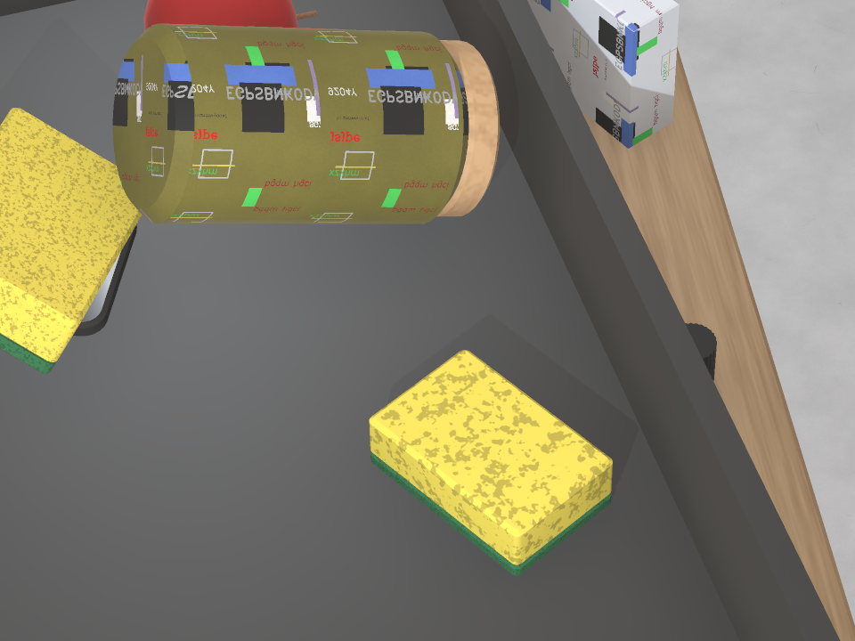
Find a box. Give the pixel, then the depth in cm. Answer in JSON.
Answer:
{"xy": [616, 60], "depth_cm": 146.3}

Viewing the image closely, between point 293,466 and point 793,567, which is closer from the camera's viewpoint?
point 793,567

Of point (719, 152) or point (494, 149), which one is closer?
point (494, 149)

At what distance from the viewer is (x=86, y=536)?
52.98 inches

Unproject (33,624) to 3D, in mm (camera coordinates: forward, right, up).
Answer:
(1316, -155, -120)

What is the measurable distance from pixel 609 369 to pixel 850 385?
83.5 centimetres

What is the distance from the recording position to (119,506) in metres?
1.356

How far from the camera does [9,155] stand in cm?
139.5

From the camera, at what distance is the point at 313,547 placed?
134.0 centimetres

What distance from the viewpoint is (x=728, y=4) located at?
2462 mm

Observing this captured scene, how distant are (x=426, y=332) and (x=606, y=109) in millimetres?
147

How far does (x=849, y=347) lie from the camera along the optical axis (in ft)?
7.332

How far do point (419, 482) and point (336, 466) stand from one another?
0.042m

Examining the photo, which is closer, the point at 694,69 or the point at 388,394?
the point at 388,394

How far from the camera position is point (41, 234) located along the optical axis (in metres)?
1.370

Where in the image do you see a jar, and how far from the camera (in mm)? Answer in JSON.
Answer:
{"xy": [303, 125], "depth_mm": 1371}

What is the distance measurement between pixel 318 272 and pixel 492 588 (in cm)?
18.7

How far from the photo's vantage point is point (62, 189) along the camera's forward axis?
1.397 m

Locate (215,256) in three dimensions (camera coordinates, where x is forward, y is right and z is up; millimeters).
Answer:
(1448, -92, 28)
